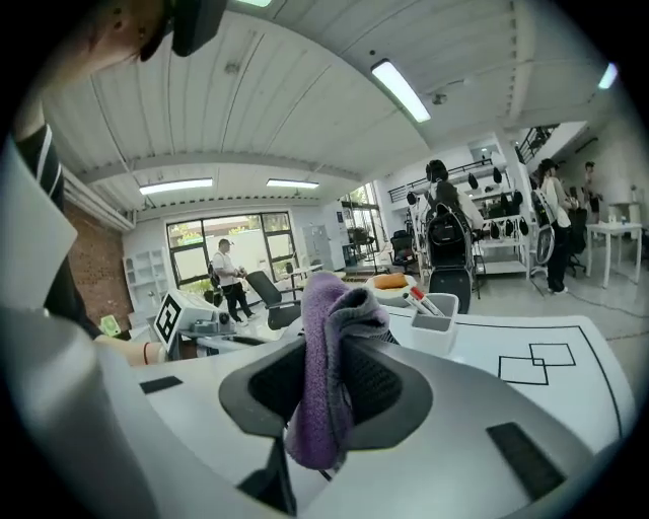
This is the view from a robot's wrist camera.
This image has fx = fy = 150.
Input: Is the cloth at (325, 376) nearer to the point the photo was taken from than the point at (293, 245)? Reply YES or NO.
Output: YES.
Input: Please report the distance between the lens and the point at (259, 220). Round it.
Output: 4.2 m.
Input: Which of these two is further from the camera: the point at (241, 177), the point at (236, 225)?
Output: The point at (236, 225).
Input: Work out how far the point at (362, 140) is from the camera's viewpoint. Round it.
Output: 2.3 m.
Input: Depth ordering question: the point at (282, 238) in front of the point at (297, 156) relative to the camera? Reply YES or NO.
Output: NO.
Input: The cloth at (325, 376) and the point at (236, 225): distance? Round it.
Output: 4.7 m.
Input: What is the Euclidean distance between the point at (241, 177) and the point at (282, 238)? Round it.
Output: 2.2 m.
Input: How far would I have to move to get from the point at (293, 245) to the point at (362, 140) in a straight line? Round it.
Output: 3.5 m.
